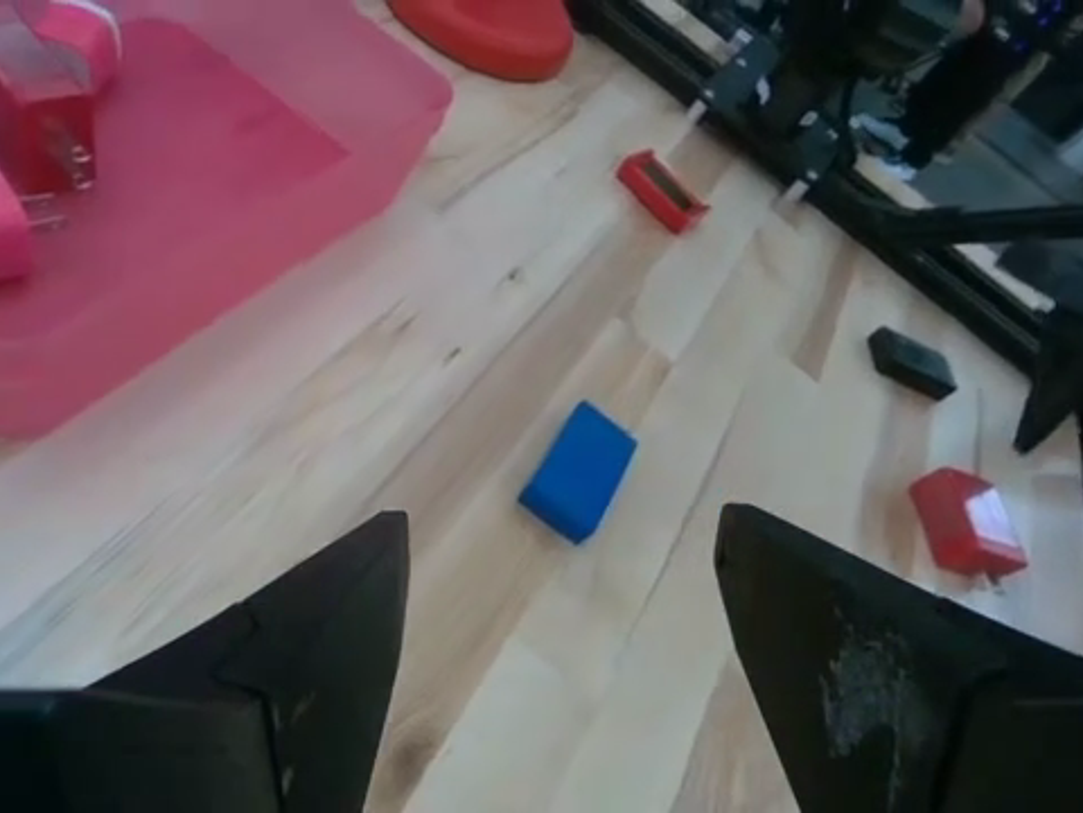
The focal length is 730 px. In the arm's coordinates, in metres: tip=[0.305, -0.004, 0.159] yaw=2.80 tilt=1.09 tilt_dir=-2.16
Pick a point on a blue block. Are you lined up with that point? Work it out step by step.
Blue block: pixel (569, 493)
Where the gripper would land if lowered straight down: (307, 787)
Offset right in the image ≈ 0.089 m
Offset up in the image ≈ 0.123 m
Image right, in the arm's axes = (cos(yaw), sin(yaw)) = (cos(2.80), sin(2.80)) = (-0.942, 0.335)
Image up, in the arm's axes = (-sin(yaw), cos(yaw)) = (-0.335, -0.942)
Move = offset right × image right + offset up × image up = 0.089 × (-0.942, 0.335) + 0.123 × (-0.335, -0.942) = (-0.125, -0.086) m
Goal = tip + move = (0.305, -0.004) + (-0.125, -0.086) = (0.180, -0.090) m
Length of the move = √((-0.125)² + (-0.086)²) = 0.152 m
Lined up (within 0.02 m)? 0.152 ≥ 0.02, so no
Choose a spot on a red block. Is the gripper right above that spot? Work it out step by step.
Red block: pixel (969, 531)
Where the gripper would land if lowered straight down: (307, 787)
Offset right in the image ≈ 0.350 m
Offset up in the image ≈ 0.162 m
Image right, in the arm's axes = (cos(yaw), sin(yaw)) = (cos(2.80), sin(2.80)) = (-0.942, 0.335)
Image up, in the arm's axes = (-sin(yaw), cos(yaw)) = (-0.335, -0.942)
Move = offset right × image right + offset up × image up = 0.350 × (-0.942, 0.335) + 0.162 × (-0.335, -0.942) = (-0.384, -0.035) m
Goal = tip + move = (0.305, -0.004) + (-0.384, -0.035) = (-0.079, -0.039) m
Length of the move = √((-0.384)² + (-0.035)²) = 0.386 m
Lined up (within 0.02 m)? 0.386 ≥ 0.02, so no
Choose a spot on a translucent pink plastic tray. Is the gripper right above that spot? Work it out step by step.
Translucent pink plastic tray: pixel (271, 109)
Where the gripper would land if lowered straight down: (307, 787)
Offset right in the image ≈ -0.083 m
Offset up in the image ≈ 0.328 m
Image right, in the arm's axes = (cos(yaw), sin(yaw)) = (cos(2.80), sin(2.80)) = (-0.942, 0.335)
Image up, in the arm's axes = (-sin(yaw), cos(yaw)) = (-0.335, -0.942)
Move = offset right × image right + offset up × image up = -0.083 × (-0.942, 0.335) + 0.328 × (-0.335, -0.942) = (-0.032, -0.337) m
Goal = tip + move = (0.305, -0.004) + (-0.032, -0.337) = (0.273, -0.341) m
Length of the move = √((-0.032)² + (-0.337)²) = 0.339 m
Lined up (within 0.02 m)? 0.339 ≥ 0.02, so no
